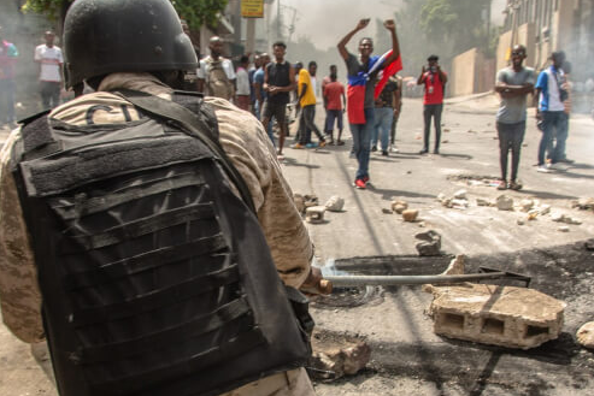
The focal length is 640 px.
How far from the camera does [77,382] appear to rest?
119 centimetres

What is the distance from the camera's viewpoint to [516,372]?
335 centimetres

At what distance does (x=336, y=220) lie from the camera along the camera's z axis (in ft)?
21.6

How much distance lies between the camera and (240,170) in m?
1.45

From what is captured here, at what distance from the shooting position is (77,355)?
3.85 ft

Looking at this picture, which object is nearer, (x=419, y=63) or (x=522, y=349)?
(x=522, y=349)

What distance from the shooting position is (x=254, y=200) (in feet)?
4.89

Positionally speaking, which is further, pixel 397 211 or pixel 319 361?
pixel 397 211

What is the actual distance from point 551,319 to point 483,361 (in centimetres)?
43

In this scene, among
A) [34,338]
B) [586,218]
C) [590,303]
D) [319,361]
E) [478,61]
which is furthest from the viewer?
[478,61]

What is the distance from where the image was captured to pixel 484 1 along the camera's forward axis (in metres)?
59.6

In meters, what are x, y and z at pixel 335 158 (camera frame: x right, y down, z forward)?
(0.66, -0.68, 11.29)

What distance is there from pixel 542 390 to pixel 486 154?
9484mm

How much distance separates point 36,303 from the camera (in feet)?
4.61

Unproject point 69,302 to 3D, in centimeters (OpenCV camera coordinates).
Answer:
(-43, 20, 117)

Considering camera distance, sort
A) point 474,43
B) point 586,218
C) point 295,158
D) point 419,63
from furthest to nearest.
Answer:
point 419,63
point 474,43
point 295,158
point 586,218

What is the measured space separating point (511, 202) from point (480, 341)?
3.63 m

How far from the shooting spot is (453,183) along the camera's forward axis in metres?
8.87

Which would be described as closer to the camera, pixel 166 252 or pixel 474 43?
pixel 166 252

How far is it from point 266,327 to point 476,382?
7.50 feet

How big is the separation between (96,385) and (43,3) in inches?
538

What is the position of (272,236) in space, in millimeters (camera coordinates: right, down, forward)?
(-62, 99, 1632)

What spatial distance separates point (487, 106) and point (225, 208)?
29848 millimetres
